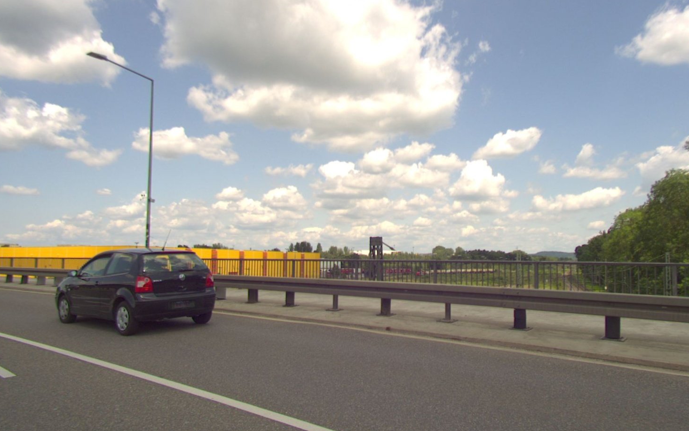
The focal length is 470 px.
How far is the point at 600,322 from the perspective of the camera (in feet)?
24.9

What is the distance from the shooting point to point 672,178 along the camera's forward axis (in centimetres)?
6762

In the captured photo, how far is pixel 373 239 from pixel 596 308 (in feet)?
35.7

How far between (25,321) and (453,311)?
8922 millimetres

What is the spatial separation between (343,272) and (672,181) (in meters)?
73.0

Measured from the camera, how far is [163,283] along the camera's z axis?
727 centimetres

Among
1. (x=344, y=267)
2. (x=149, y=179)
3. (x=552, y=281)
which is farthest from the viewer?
(x=149, y=179)

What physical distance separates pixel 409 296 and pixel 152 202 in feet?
49.9

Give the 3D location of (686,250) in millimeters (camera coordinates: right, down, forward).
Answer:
(55083, 5443, 72340)

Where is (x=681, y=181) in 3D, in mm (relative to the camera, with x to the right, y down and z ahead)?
(49160, -4855, 66021)

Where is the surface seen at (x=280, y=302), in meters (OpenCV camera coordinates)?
(-1.57, 2.09, 11.66)

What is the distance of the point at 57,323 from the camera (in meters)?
9.72

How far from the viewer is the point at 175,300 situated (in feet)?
24.0

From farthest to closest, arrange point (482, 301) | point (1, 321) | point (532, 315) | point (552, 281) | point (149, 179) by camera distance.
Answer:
point (149, 179) > point (1, 321) > point (552, 281) > point (532, 315) > point (482, 301)

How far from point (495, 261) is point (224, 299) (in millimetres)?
5873

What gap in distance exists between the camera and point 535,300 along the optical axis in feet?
22.2

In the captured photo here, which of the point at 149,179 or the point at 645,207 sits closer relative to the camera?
the point at 149,179

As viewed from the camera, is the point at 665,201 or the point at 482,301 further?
the point at 665,201

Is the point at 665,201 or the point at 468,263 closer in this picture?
the point at 468,263

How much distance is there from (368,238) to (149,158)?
1029 cm

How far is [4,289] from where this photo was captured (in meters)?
18.4

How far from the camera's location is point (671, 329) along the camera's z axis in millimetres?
6854

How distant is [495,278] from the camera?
33.9 feet
